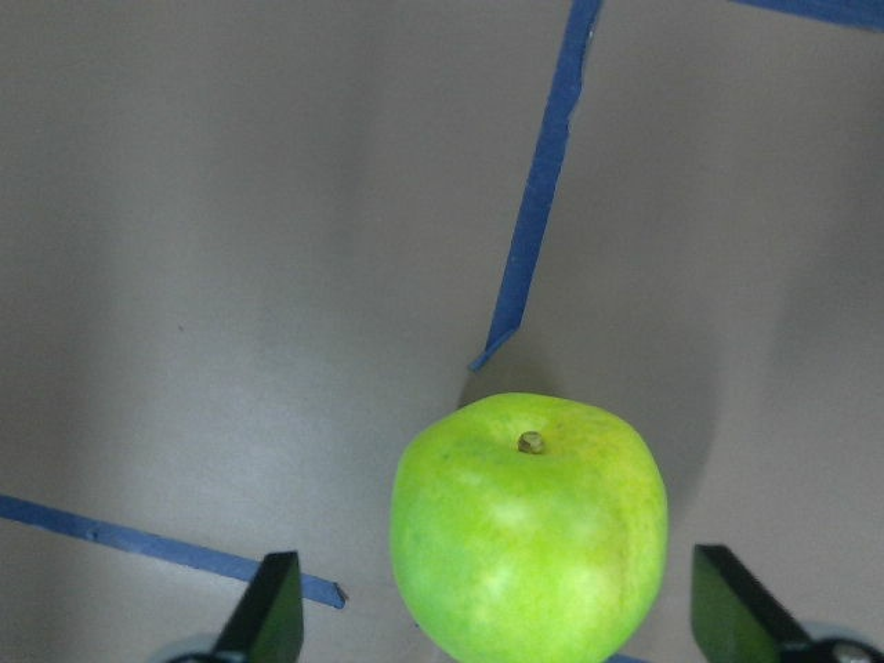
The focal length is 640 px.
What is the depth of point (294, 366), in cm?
23.4
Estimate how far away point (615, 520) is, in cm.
16.2
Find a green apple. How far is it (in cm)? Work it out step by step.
Location: (529, 537)
Edges: (391, 528), (666, 528)
Apparent span = 666 - 391 = 275 px
Real span ~ 7.5 cm
Distance from the camera = focal length * real span / apparent span = 640 * 7.5 / 275 = 17.5 cm
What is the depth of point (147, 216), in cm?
23.0
